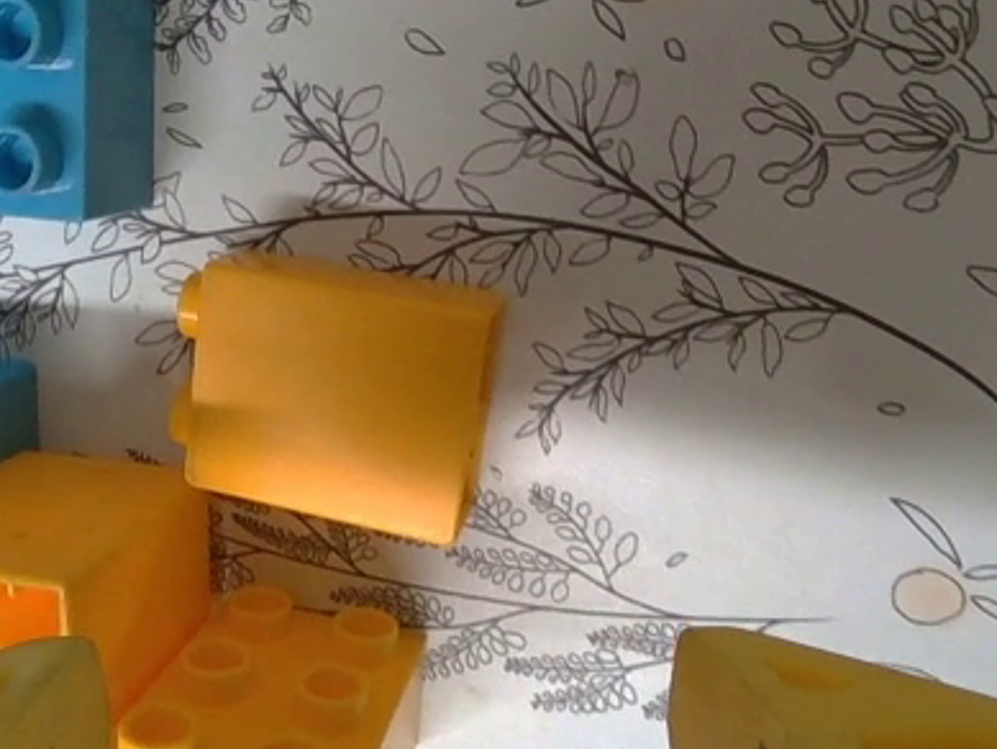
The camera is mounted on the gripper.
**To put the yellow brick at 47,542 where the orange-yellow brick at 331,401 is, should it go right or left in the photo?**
right

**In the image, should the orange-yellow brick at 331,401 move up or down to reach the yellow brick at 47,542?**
down

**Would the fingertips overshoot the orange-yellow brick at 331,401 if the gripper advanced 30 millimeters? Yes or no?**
no

